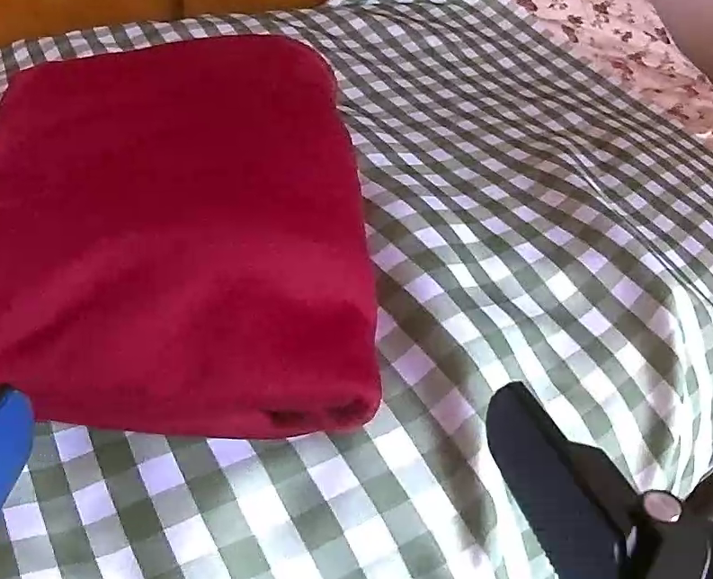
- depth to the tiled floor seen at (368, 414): tiled floor not visible
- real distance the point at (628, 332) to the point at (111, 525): 10.6 inches
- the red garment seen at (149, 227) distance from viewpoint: 8.0 inches
